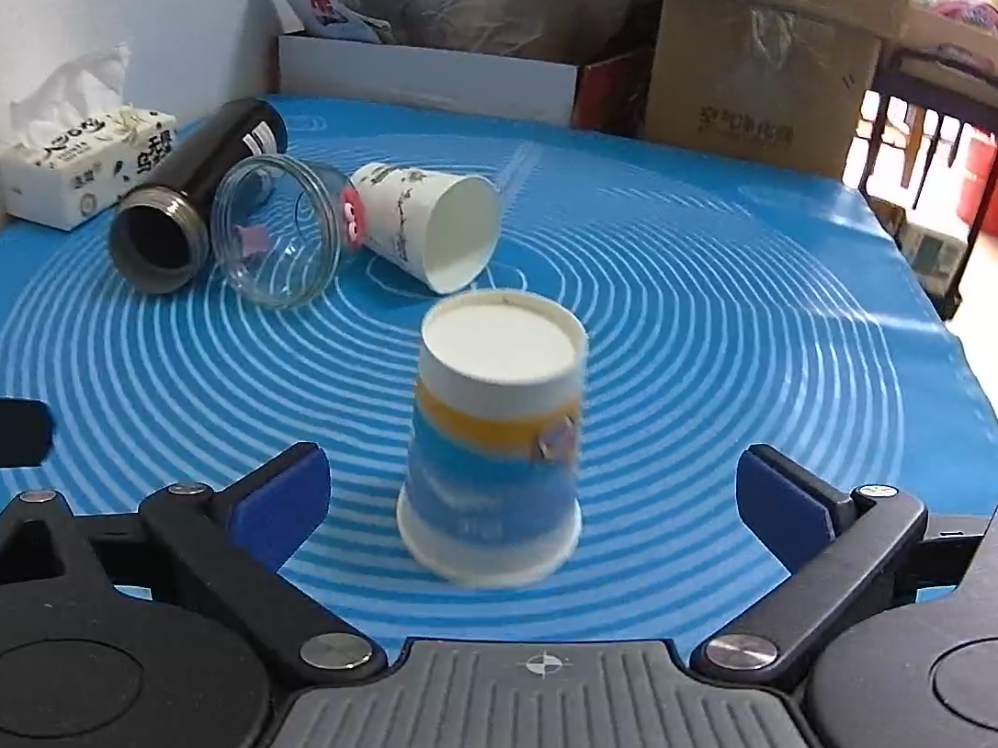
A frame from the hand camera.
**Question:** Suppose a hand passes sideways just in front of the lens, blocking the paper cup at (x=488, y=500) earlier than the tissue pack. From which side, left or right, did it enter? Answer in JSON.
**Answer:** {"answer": "right"}

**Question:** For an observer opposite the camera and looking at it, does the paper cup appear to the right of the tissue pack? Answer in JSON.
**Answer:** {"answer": "no"}

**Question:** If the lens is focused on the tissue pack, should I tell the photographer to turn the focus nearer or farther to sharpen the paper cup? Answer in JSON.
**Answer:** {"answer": "nearer"}

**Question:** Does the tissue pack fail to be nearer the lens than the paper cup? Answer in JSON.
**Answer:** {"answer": "yes"}

